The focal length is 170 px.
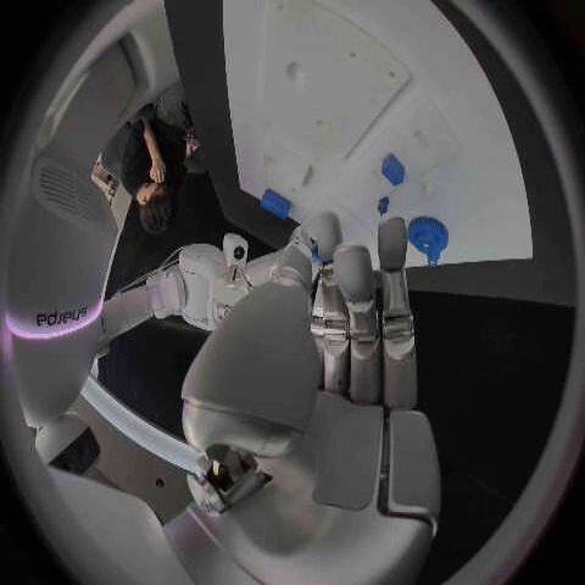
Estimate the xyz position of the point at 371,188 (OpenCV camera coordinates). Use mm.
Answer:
(96, -106, 180)

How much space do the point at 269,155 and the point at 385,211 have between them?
6.80 inches

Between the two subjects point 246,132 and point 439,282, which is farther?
point 439,282

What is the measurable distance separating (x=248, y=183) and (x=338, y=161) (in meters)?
0.210

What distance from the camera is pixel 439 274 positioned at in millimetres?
258

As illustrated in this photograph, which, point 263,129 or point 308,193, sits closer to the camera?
point 263,129

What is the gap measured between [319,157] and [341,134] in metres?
0.047

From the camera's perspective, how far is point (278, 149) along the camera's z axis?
0.190 meters

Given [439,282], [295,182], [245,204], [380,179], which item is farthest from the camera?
[245,204]

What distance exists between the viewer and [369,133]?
12.0cm

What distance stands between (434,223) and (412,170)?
7.0 centimetres

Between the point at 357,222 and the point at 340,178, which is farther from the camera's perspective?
the point at 357,222

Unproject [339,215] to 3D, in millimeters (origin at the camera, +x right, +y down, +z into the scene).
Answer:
(77, -107, 266)

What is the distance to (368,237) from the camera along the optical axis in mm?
274

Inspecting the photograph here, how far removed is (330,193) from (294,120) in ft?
0.347

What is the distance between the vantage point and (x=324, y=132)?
0.141 meters

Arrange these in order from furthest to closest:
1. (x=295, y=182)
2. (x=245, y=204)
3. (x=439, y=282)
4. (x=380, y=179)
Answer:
1. (x=245, y=204)
2. (x=439, y=282)
3. (x=295, y=182)
4. (x=380, y=179)

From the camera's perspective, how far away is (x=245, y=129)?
18.0 cm

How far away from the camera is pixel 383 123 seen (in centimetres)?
10.4

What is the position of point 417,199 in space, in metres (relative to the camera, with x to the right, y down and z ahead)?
(0.144, -0.088, 0.150)

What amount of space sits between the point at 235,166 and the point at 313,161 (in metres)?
0.174

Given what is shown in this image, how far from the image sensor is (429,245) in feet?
0.586

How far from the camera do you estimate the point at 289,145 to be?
0.585 ft
